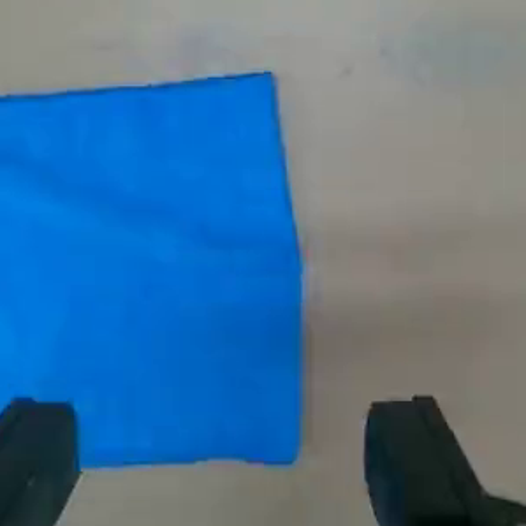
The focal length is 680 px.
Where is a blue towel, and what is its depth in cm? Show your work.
Pixel: (90, 250)
Edges: (70, 91), (86, 465)
Size in the image = √((86 - 70)² + (465 - 91)²) = 374 px
Physical size ≈ 34.5 cm
Depth = focal length · physical size / size in the image = 680 · 34.5 / 374 = 62.7 cm
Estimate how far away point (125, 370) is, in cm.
61.9
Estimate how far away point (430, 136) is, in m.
0.585
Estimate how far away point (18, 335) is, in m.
0.622
